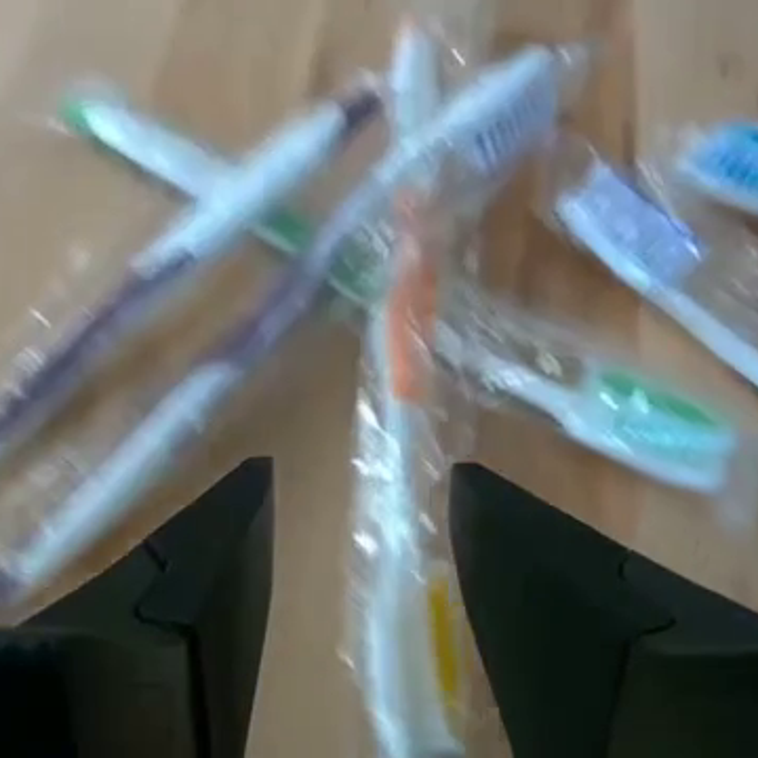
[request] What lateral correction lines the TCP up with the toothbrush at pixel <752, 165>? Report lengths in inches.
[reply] 3.6 in right.
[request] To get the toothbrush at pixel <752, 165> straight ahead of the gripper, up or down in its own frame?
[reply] Up.
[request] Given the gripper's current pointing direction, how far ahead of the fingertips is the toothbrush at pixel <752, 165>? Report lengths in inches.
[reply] 2.5 in.
